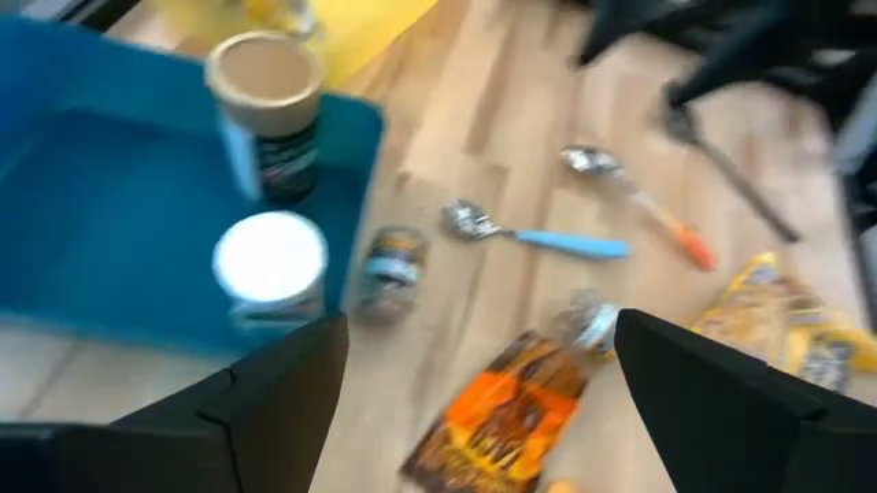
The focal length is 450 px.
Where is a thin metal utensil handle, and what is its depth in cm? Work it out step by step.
Location: (717, 156)
Edges: (702, 141), (794, 241)
Size in pixels = sqrt((794 - 702)**2 + (241 - 141)**2) = 136 px
True size ~ 13.5 cm
Distance from the camera = focal length * true size / size in pixels = 450 * 13.5 / 136 = 44.7 cm
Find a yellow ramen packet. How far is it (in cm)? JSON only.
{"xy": [769, 317], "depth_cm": 33.0}
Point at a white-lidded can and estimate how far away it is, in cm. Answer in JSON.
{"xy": [269, 252], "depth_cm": 19.7}
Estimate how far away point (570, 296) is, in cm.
35.1
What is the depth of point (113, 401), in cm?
25.1
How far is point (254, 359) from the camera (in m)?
0.08
